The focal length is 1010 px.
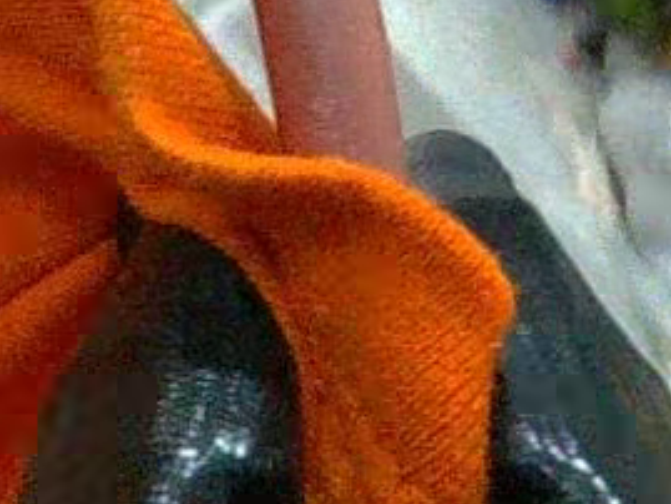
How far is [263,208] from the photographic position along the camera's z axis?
0.195ft

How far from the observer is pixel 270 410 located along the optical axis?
0.058m

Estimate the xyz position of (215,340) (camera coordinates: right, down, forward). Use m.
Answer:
(-0.007, 0.005, 0.059)

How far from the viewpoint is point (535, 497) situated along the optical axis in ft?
0.180

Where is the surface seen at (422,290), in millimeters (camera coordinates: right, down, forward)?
(5, 2, 56)

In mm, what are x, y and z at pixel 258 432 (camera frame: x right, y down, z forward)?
(-4, 10, 57)

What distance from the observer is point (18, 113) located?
0.076 metres

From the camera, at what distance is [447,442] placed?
0.057 meters

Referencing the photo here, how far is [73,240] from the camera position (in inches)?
3.39

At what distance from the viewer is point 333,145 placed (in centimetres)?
6.1

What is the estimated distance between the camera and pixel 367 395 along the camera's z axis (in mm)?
58

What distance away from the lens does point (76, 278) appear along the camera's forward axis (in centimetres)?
8.6

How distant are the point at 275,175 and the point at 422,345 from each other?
0.012 meters
